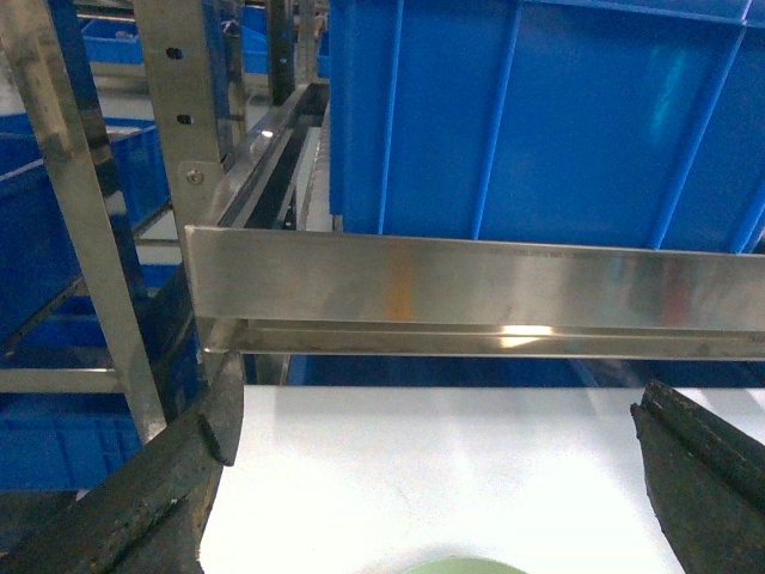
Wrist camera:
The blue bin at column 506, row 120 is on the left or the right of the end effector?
Right, I think.

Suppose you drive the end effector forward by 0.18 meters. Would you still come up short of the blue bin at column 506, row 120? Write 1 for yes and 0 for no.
1

